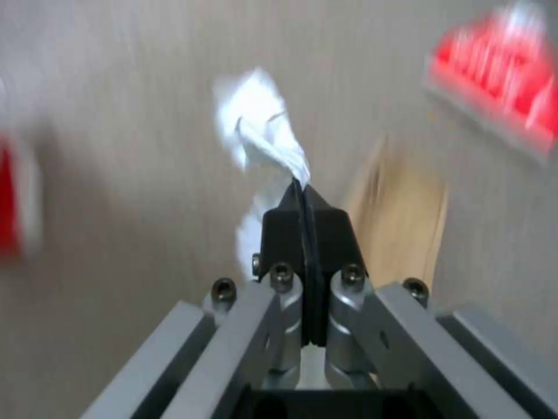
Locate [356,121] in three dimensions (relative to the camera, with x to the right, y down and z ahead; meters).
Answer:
(0.086, -0.075, 0.322)

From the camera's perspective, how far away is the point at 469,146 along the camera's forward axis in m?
0.329

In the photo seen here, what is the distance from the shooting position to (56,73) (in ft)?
1.153

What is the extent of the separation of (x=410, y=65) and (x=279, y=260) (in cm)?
32.5

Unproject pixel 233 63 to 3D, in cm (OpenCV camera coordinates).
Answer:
(-5.8, -13.7, 35.4)

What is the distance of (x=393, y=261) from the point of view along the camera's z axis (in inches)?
9.17

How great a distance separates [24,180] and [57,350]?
0.466ft

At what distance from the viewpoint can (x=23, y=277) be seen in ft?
0.800

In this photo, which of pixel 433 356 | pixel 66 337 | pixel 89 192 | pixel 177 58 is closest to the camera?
pixel 433 356

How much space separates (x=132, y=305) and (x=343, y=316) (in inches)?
8.17

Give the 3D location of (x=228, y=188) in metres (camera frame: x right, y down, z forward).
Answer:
(-0.053, -0.016, 0.291)

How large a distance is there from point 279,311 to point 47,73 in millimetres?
423

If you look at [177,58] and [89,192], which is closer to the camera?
[89,192]

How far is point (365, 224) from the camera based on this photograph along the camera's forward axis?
24.0 centimetres

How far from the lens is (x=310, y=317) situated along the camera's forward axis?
104mm

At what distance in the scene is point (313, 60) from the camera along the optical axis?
342 mm

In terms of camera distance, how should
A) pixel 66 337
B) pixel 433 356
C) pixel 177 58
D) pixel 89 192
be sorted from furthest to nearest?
pixel 177 58 > pixel 89 192 > pixel 66 337 > pixel 433 356

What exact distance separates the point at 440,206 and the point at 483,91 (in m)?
0.175

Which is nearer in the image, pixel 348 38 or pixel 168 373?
pixel 168 373

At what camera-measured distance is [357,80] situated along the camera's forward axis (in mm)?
334

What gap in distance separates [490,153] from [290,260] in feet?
1.097

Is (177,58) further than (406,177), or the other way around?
(177,58)

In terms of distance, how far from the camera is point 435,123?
33.8cm
